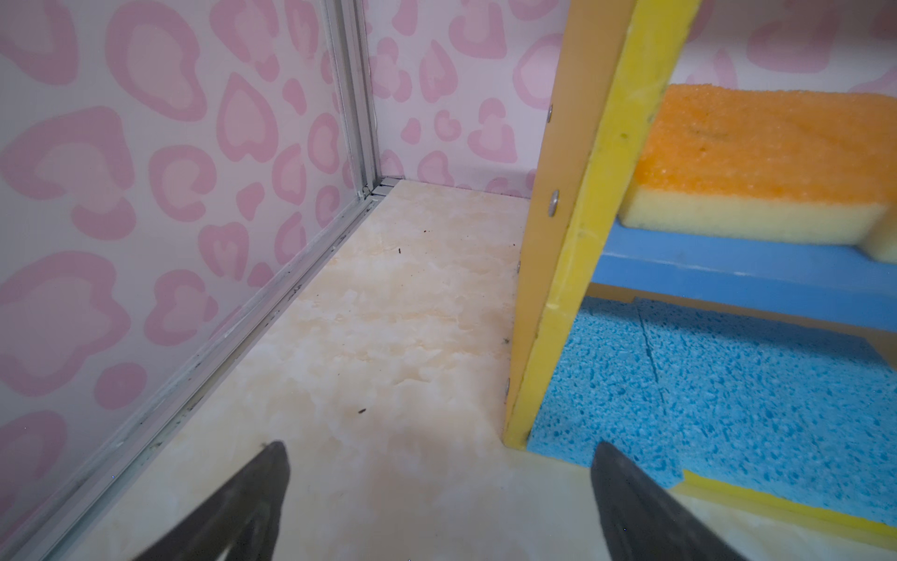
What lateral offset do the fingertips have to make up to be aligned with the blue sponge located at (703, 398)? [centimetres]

right: 16.6

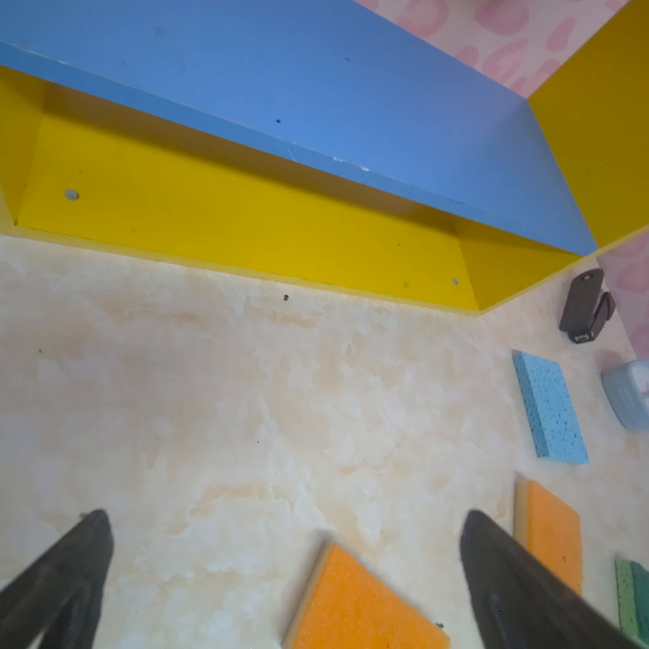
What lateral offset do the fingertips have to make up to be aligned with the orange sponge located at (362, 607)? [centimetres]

right: 5.7

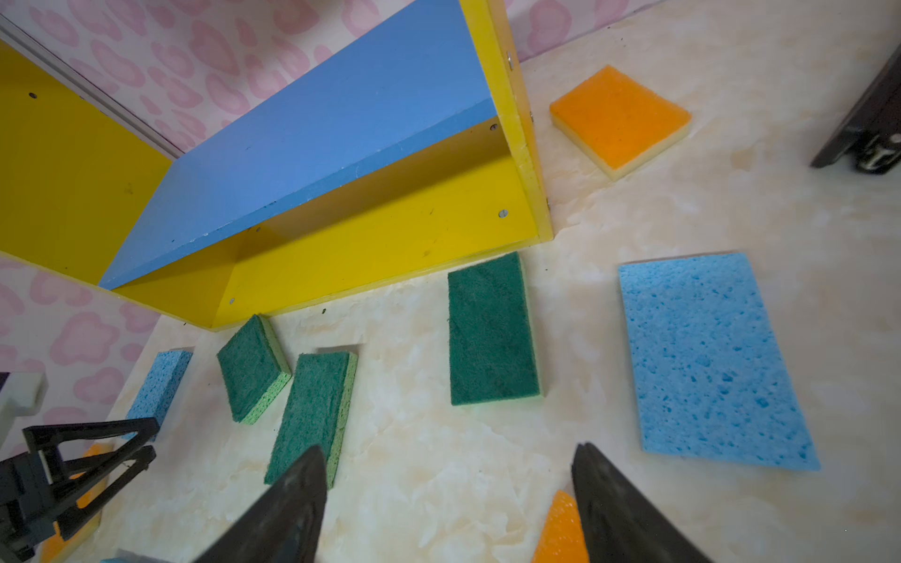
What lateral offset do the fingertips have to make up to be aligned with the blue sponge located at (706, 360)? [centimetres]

right: 15.9

